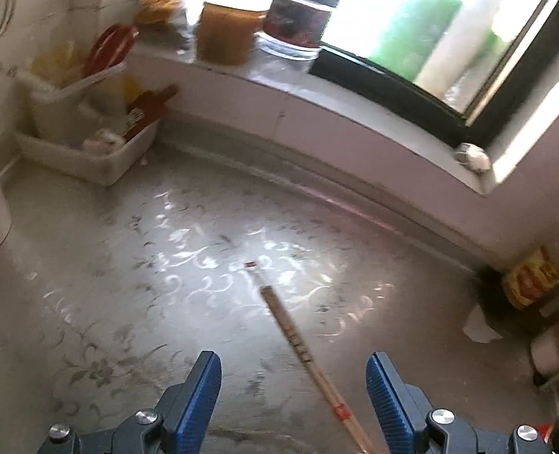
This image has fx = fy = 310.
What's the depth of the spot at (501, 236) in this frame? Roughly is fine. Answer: Around 39cm
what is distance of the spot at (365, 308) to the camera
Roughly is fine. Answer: Around 33cm
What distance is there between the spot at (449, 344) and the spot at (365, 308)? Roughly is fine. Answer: Around 13cm
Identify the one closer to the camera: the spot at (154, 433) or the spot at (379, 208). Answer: The spot at (154, 433)
